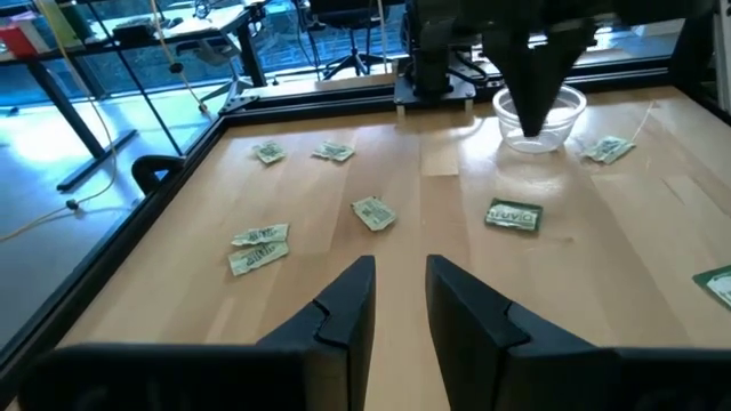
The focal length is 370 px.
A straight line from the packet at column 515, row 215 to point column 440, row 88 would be 11.0 inches long.
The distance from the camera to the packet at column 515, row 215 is 15.1 inches.
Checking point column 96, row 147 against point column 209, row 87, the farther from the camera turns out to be point column 209, row 87.
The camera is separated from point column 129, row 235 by 17.1 inches.
